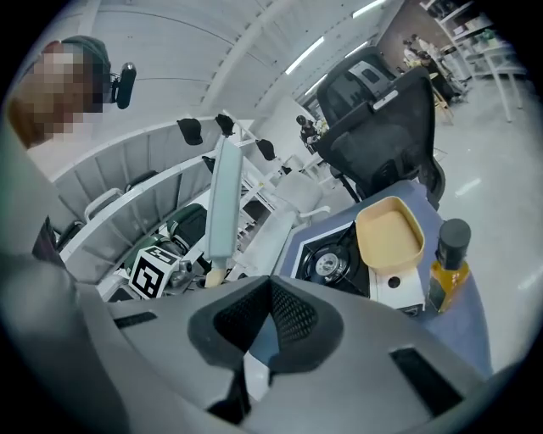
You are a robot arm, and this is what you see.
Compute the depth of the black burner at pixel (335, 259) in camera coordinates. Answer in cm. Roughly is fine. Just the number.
30
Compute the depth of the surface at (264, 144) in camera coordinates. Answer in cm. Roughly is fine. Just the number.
132
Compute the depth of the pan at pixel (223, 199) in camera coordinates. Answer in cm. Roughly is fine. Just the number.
16
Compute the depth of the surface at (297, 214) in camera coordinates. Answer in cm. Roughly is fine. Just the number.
123
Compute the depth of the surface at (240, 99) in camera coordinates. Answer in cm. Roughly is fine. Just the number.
236
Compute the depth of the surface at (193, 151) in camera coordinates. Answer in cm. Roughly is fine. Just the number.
126
